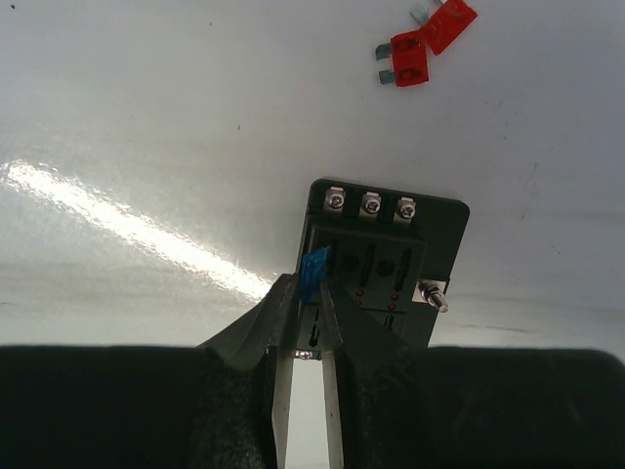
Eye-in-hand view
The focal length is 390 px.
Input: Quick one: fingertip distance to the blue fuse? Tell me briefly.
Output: 0.011 m in a straight line.
